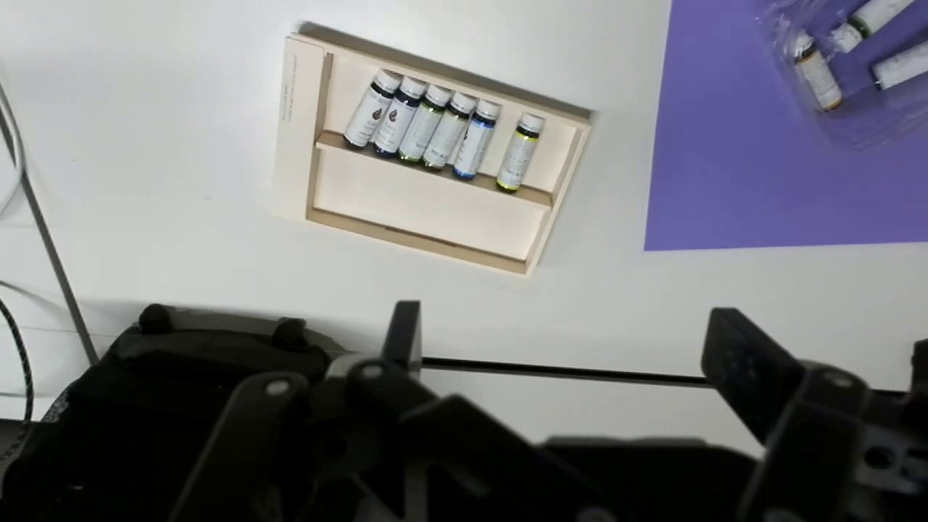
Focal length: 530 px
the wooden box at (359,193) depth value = 56cm
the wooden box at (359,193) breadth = 19cm
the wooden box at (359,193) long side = 29cm
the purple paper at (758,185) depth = 55cm
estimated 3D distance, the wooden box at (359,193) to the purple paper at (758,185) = 42cm
